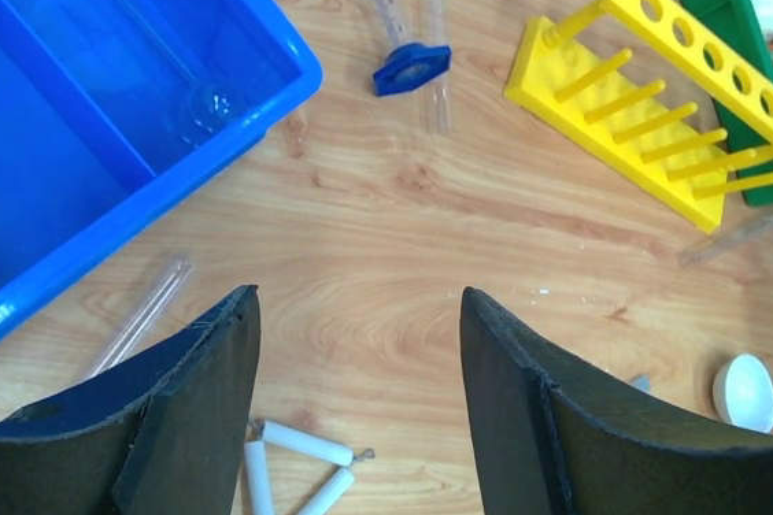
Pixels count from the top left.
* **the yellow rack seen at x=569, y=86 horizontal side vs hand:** Right
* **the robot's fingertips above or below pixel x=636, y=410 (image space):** Above
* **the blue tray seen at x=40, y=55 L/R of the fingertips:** Left
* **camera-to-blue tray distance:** 26.3 cm
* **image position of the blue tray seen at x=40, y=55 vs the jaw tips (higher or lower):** Higher
